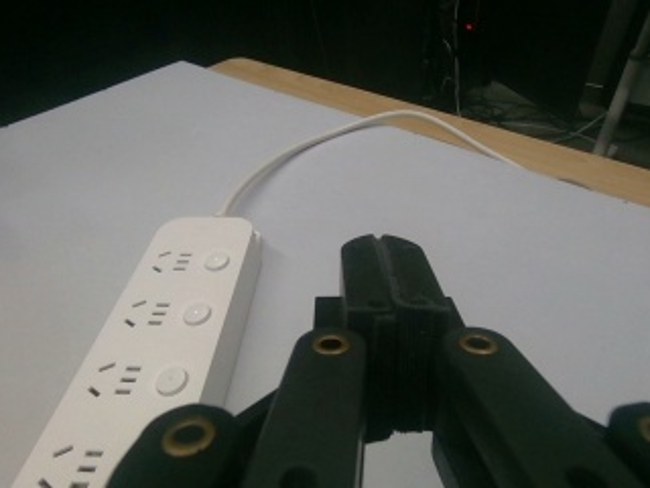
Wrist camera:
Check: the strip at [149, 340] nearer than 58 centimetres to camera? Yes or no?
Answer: yes
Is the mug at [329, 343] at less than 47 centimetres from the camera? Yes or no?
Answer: I'd need a view that shows the mug, and this one doesn't.
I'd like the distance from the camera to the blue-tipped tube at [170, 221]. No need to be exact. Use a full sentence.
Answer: I can't see the blue-tipped tube here.
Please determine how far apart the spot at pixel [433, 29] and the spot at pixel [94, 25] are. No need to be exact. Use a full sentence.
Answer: The actual distance between the spot at pixel [433, 29] and the spot at pixel [94, 25] is close to 132 centimetres.
